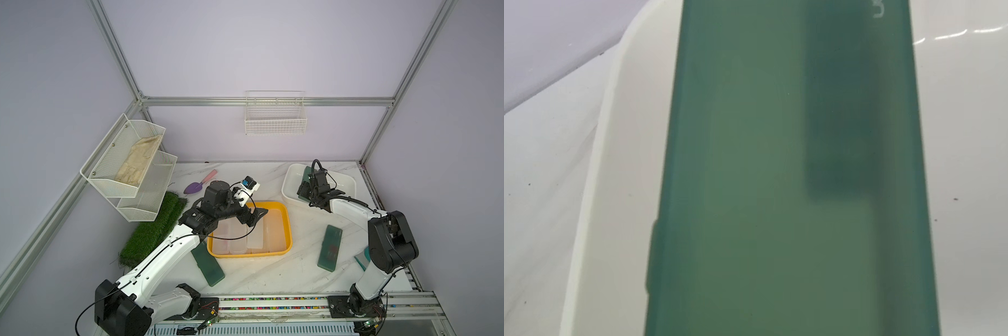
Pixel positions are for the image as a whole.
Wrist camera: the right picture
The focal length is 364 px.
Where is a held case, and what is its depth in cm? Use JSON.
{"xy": [788, 232], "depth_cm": 9.0}
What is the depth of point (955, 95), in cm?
20.0
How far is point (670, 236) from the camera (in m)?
0.093
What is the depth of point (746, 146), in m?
0.098
